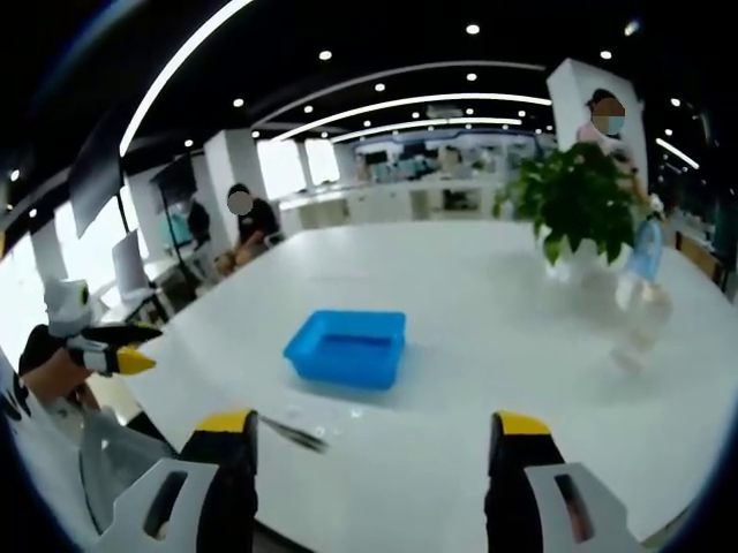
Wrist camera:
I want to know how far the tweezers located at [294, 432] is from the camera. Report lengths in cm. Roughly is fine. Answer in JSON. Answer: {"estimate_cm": 28}
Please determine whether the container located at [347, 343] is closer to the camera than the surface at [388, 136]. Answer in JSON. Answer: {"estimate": true}
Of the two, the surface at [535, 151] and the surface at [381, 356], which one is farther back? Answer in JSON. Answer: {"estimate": "surface at [535, 151]"}
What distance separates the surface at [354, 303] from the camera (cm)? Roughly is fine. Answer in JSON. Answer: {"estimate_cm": 55}
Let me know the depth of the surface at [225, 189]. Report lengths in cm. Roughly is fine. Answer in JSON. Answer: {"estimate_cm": 311}
